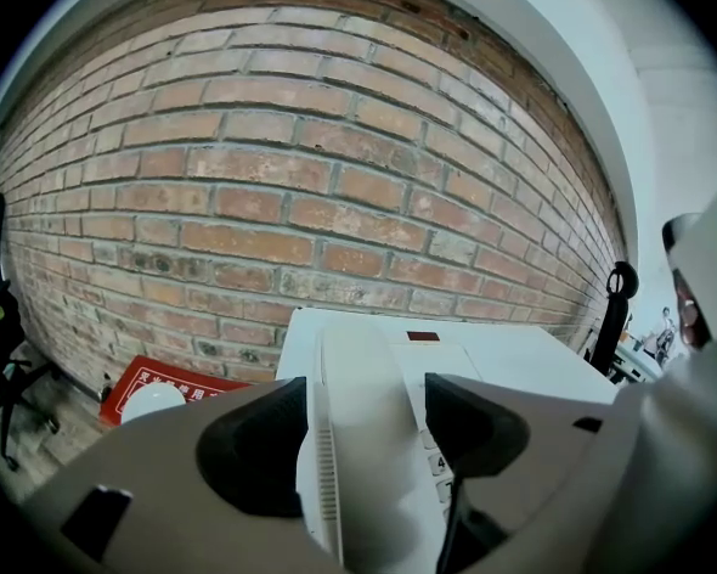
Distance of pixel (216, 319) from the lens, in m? Looks like 0.294 m.
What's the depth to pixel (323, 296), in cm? Its depth is about 31.6 cm.
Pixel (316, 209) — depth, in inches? Around 10.2 in.
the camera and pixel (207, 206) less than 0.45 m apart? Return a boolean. true
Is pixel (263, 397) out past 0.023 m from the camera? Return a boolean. true
